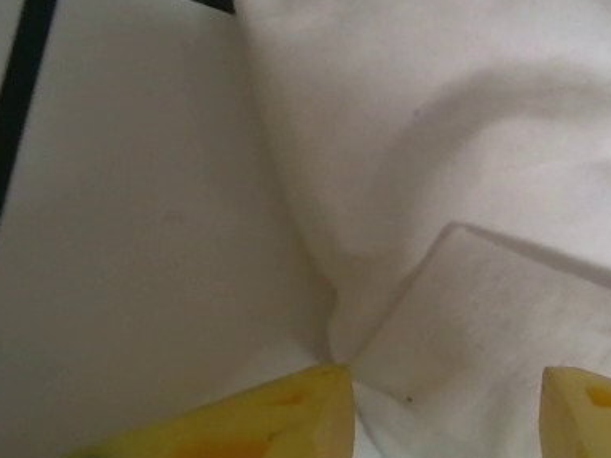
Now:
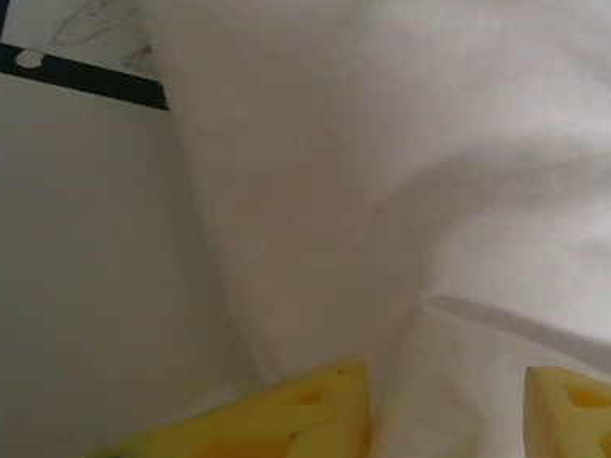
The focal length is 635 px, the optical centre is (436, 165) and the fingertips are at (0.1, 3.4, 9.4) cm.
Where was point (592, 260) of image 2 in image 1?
[601, 177]
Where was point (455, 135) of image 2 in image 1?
[482, 53]
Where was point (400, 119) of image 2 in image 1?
[435, 33]
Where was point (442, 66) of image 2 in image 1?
out of view
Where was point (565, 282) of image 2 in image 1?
[578, 197]
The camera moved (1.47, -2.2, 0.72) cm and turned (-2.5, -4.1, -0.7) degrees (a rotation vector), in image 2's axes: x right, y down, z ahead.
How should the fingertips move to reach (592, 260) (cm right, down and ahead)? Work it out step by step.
In image 1: (601, 177)
Lens distortion: small
Corrected for the turn = (601, 177) rotated by (2.5, 4.1, 0.7) degrees = (651, 152)
Shift in y = 152 - 260 = -108 px
Pixels from centre = 152 - 165 = -13 px
Depth = (focal length · move down - pixels from centre · move ahead) / shift = (635 · (-2.2) - (-13) · 0.72) / (-108) = (-1397 - (-9.36)) / (-108) = -1387.64 / (-108) = 12.8 cm
Right of the camera = (x - centre x) · depth / focal length = (592 - 436) · 12.8 / 635 = 3.1 cm
Down from the camera = (y - centre y) · depth / focal length = (260 - 165) · 12.8 / 635 = 1.9 cm
From the fingertips = (right, down, depth) - fingertips = (3.1, 1.9, 12.8) - (0.1, 3.4, 9.4) = (3.0, -1.5, 3.4) cm
Between the fingers? no
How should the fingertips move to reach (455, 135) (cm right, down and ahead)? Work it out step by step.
In image 1: (482, 53)
Lens distortion: small
Corrected for the turn = (482, 53) rotated by (2.5, 4.1, 0.7) degrees = (530, 24)
Shift in y = 24 - 135 = -111 px
Pixels from centre = 24 - 165 = -141 px
Depth = (focal length · move down - pixels from centre · move ahead) / shift = (635 · (-2.2) - (-141) · 0.72) / (-111) = (-1397 - (-101.52)) / (-111) = -1295.48 / (-111) = 11.7 cm
Right of the camera = (x - centre x) · depth / focal length = (455 - 436) · 11.7 / 635 = 0.4 cm
Down from the camera = (y - centre y) · depth / focal length = (135 - 165) · 11.7 / 635 = -0.6 cm
From the fingertips = (right, down, depth) - fingertips = (0.4, -0.6, 11.7) - (0.1, 3.4, 9.4) = (0.3, -4.0, 2.3) cm
Between the fingers? no
